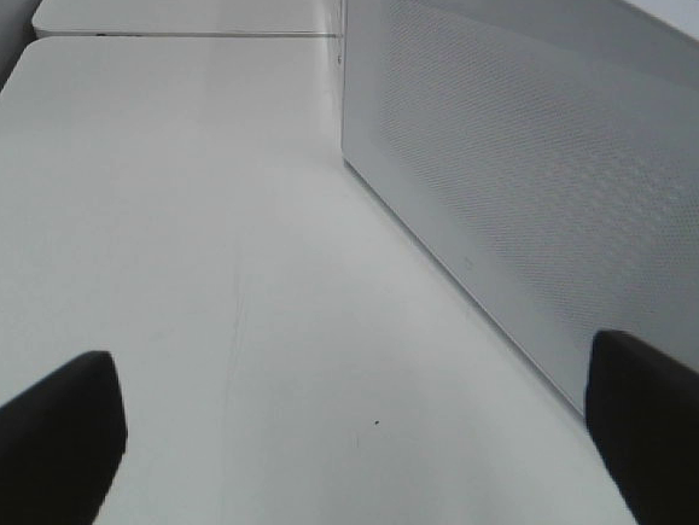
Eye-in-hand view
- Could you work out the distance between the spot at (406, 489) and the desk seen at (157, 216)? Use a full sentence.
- As the crow flies, the spot at (406, 489) to the desk seen at (157, 216) is 29.2cm.
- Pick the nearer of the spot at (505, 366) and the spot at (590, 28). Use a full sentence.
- In the depth comparison of the spot at (505, 366) and the spot at (590, 28), the closer one is the spot at (590, 28).
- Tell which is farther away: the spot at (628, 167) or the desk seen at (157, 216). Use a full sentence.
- Of the spot at (628, 167) and the desk seen at (157, 216), the one sitting further away is the desk seen at (157, 216).
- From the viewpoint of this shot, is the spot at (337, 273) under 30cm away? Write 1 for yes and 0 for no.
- 0
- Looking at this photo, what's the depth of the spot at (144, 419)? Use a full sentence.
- Measured from the camera, the spot at (144, 419) is 38.4cm away.
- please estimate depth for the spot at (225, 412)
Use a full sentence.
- Seen from the camera, the spot at (225, 412) lies at a depth of 38.8cm.
